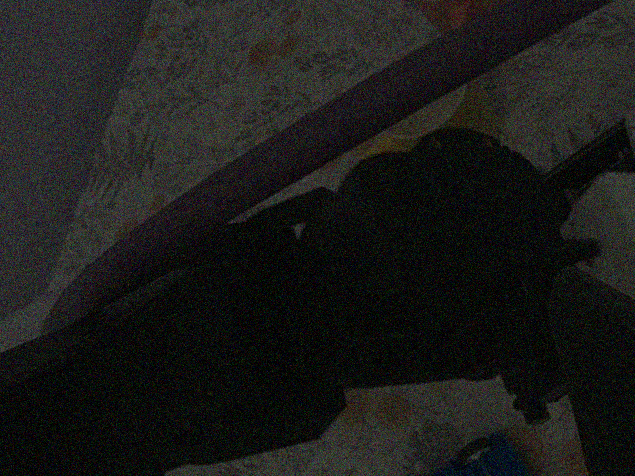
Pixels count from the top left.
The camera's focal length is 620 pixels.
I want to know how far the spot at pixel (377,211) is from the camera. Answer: I'd say 18.6 cm.
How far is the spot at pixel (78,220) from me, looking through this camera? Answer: Estimated at 80.9 cm.
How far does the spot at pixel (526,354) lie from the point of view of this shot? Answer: Approximately 26.3 cm.
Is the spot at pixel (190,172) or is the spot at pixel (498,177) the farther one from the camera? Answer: The spot at pixel (190,172) is farther.
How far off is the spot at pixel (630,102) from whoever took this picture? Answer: Depth: 45.0 cm.
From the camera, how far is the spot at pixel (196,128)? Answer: The depth is 73.4 cm.
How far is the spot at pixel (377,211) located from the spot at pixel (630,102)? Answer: Close to 36.0 cm.
